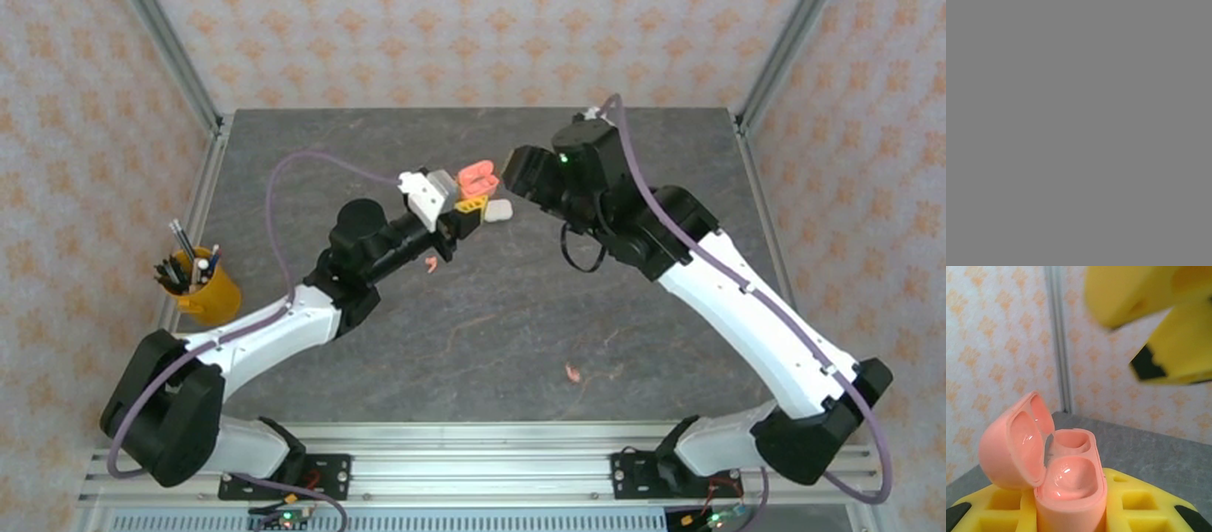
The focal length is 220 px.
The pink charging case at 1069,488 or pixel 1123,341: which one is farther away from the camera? pixel 1123,341
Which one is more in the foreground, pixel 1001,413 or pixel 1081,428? pixel 1001,413
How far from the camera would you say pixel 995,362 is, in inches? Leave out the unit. 23.1
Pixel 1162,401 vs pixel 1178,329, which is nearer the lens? pixel 1178,329
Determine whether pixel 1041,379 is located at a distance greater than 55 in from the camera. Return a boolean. False
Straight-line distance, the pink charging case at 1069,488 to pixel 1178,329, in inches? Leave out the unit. 4.1
